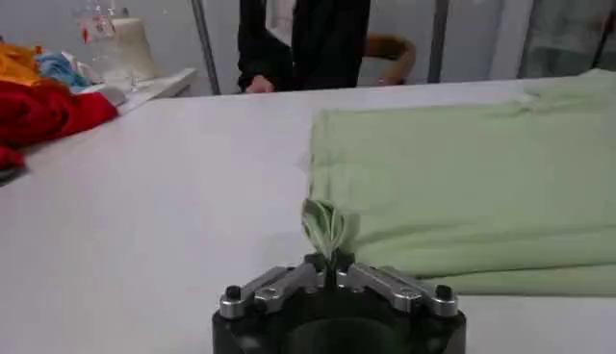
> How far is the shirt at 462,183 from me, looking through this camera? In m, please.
Depth: 0.282 metres.
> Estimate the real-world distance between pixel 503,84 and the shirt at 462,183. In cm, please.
About 36.7 centimetres.
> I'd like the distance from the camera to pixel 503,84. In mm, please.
Its depth is about 541 millimetres.
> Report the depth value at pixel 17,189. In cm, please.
35.9 centimetres from the camera.
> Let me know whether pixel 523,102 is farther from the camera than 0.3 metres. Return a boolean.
true
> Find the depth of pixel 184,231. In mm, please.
272 millimetres from the camera.
